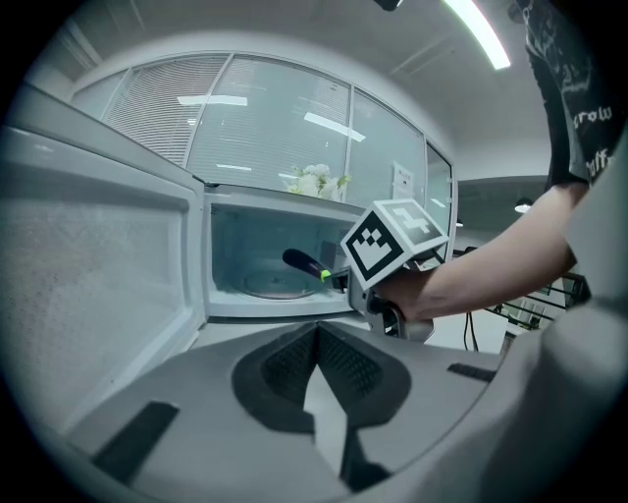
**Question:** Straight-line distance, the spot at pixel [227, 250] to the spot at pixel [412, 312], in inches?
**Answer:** 18.5 inches.

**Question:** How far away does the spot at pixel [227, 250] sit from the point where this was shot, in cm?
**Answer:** 41.5 centimeters.

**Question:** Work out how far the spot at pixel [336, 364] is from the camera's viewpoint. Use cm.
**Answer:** 8.1 centimeters.

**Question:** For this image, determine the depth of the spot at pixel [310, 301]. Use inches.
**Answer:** 12.0 inches.

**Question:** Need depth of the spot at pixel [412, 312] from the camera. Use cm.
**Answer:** 14.0 centimeters.

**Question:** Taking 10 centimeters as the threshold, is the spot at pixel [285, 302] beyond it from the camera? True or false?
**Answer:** True.

